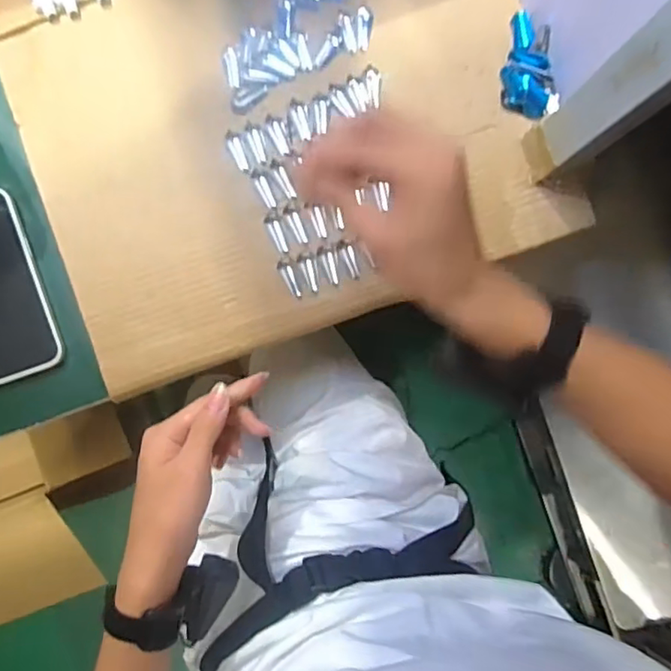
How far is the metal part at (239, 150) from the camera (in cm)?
53.2
